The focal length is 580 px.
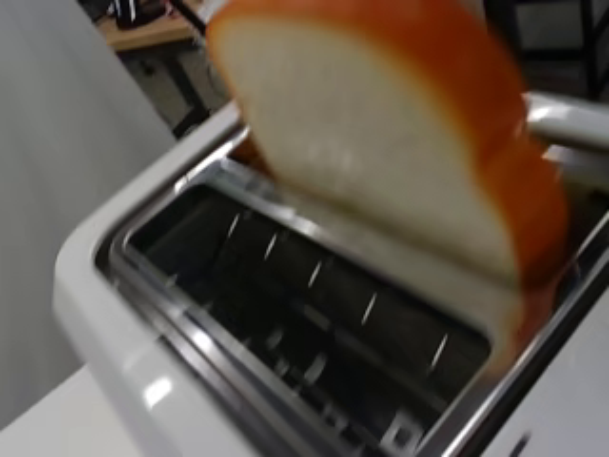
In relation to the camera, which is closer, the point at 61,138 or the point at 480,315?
the point at 480,315

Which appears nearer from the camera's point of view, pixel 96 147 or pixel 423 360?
pixel 423 360

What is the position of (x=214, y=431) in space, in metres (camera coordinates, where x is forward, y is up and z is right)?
(0.134, -0.047, -0.021)

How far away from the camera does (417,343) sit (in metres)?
0.15

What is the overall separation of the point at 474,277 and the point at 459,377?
26mm

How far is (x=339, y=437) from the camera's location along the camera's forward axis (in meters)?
0.12

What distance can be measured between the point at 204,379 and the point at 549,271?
3.43 inches

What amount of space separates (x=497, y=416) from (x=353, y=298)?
6.6cm

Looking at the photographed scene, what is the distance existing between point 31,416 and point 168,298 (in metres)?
0.38

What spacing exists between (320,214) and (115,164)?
3.943 ft

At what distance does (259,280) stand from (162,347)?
6.8cm

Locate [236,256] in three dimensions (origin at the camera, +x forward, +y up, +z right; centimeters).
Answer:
(23.4, -1.1, -2.8)

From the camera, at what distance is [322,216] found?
0.586ft

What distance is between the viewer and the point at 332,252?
0.555ft

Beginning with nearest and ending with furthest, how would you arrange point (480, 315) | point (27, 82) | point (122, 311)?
point (480, 315)
point (122, 311)
point (27, 82)

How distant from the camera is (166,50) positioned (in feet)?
5.96

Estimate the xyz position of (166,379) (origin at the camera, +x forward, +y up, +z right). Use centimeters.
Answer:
(15.1, -4.0, -3.7)

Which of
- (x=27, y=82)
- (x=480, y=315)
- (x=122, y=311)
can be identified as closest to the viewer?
(x=480, y=315)

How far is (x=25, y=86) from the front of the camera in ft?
3.73

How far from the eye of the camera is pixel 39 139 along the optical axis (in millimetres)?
1151

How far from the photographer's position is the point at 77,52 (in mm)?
1236

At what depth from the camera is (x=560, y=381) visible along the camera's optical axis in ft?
0.36

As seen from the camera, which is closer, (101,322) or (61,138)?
(101,322)
